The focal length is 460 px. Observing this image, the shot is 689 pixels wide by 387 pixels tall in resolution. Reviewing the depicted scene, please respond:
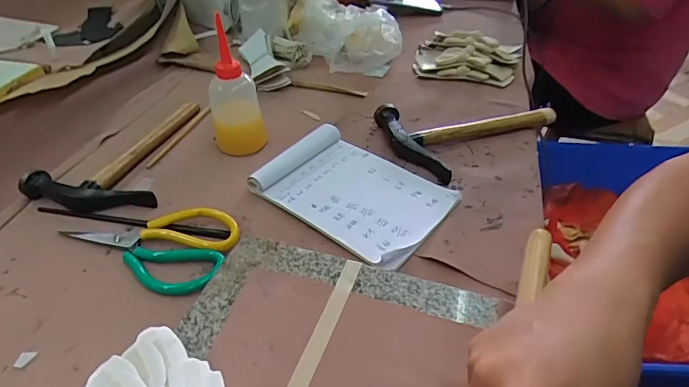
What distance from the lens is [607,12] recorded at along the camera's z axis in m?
0.974

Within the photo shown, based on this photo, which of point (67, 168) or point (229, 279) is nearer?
point (229, 279)

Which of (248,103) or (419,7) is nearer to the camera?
(248,103)

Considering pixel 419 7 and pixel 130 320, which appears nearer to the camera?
pixel 130 320

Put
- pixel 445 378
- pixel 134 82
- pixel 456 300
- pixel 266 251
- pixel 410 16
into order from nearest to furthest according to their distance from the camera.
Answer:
pixel 445 378 → pixel 456 300 → pixel 266 251 → pixel 134 82 → pixel 410 16

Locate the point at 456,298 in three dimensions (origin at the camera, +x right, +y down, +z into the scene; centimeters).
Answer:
(9.6, 9.0, 39.2)

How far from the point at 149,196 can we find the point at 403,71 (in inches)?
18.08

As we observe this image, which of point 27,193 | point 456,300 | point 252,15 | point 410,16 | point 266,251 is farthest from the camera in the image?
point 410,16

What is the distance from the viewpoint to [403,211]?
1.637 feet

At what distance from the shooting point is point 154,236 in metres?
0.467

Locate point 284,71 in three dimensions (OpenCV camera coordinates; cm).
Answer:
(-9.3, -18.9, 71.0)

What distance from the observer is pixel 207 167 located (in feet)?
1.906

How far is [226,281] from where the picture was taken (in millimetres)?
410

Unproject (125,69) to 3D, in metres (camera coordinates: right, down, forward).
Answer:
(-0.334, -0.190, 0.698)

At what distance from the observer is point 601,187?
39.72 inches

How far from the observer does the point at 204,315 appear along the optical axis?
38.3cm

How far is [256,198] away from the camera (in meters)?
0.528

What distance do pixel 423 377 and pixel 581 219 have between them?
0.726 m

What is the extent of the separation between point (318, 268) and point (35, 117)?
41.6 cm

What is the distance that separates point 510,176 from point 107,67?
0.585 m

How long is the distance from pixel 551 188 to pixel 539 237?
0.722 m

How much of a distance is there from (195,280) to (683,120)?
7.711 ft

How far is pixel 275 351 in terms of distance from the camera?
1.164 feet
